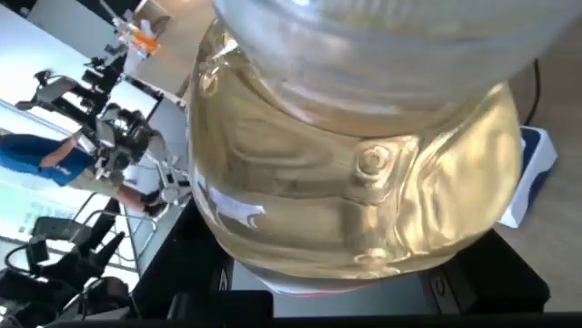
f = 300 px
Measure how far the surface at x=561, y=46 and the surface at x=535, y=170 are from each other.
approximately 231 mm
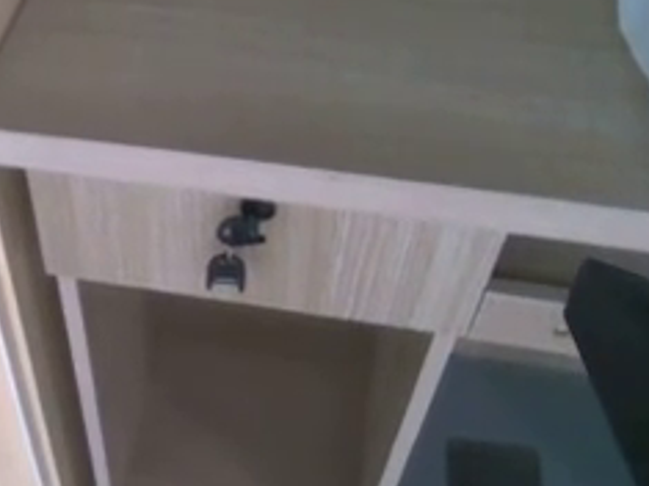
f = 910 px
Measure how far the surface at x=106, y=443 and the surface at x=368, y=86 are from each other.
approximately 455 mm
